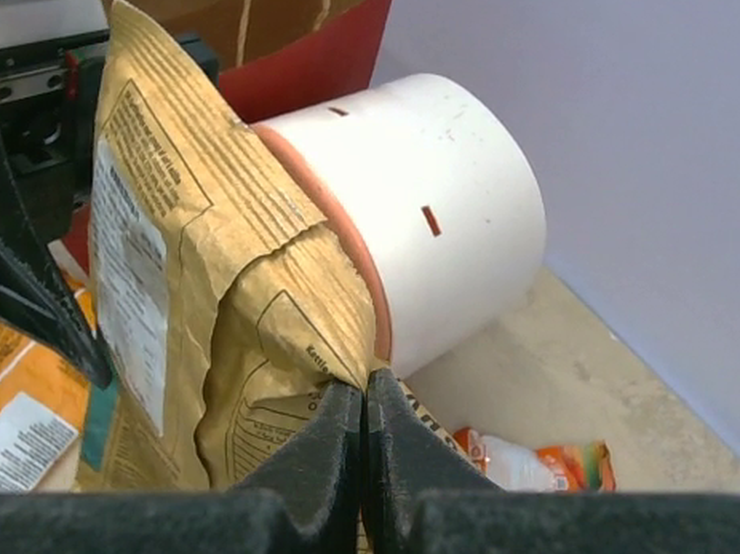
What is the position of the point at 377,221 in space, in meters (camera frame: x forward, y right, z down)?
(0.419, 0.005, -0.037)

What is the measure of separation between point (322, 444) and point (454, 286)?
1.201 feet

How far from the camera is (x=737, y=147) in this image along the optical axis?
54.7 centimetres

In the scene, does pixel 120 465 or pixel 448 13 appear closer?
pixel 120 465

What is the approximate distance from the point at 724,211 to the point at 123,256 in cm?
55.8

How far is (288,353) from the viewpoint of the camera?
143mm

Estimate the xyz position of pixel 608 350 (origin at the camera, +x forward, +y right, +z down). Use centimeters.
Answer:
(70.9, 27.1, 8.4)

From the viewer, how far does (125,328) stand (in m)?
0.215

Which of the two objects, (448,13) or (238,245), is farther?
(448,13)

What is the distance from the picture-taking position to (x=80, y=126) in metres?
0.263

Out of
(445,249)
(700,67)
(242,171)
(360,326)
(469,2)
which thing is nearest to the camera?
(360,326)

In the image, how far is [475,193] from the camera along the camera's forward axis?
460mm

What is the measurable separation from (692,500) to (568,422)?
0.657 meters

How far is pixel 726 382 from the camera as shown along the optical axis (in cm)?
65.3

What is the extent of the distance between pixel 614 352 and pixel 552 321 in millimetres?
79

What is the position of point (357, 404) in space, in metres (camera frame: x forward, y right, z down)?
(0.118, -0.002, 0.024)

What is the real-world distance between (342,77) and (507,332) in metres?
0.322

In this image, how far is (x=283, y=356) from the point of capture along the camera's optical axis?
0.473 ft

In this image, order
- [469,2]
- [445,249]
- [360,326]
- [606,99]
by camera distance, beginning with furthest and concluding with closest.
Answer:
1. [469,2]
2. [606,99]
3. [445,249]
4. [360,326]

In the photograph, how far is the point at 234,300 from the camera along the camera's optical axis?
0.151 meters

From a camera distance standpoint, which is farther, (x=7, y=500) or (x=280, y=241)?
(x=280, y=241)

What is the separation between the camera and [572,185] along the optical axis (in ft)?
2.285

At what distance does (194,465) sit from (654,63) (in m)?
0.553
